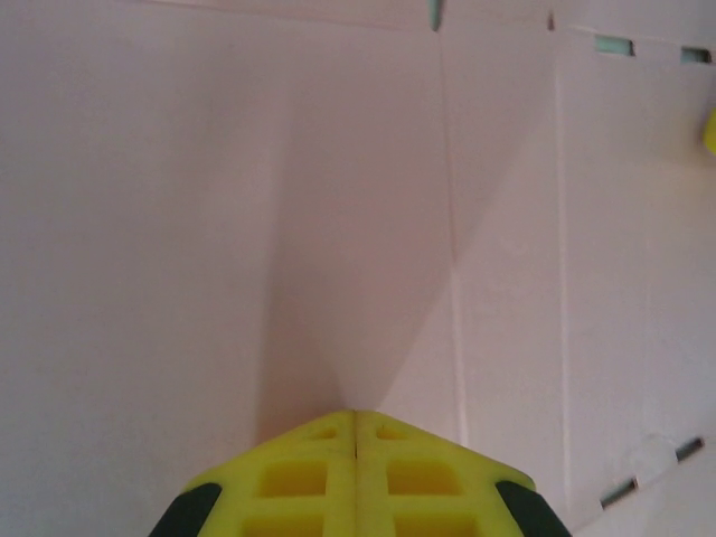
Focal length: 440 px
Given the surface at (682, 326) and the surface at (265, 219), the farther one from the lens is the surface at (682, 326).
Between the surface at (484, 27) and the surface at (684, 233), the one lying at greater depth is the surface at (684, 233).
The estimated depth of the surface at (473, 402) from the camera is 11.5 cm.
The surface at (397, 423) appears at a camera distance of 8.2 cm.
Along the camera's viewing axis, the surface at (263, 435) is 8.9 cm out.
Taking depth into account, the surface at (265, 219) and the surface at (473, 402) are 7.2 cm apart.
